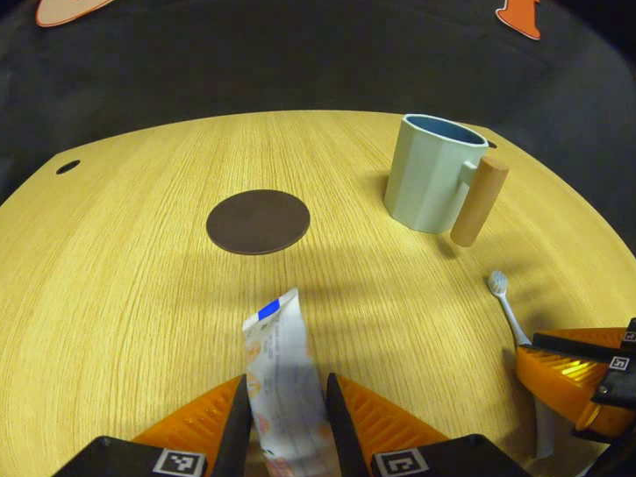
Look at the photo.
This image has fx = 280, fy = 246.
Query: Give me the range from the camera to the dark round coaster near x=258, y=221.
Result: 24.1 centimeters
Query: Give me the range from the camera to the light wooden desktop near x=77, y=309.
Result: 18.1 centimeters
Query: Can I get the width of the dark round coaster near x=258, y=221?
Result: 9.2 centimeters
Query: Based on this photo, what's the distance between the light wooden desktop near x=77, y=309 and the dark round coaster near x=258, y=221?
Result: 17.9 centimeters
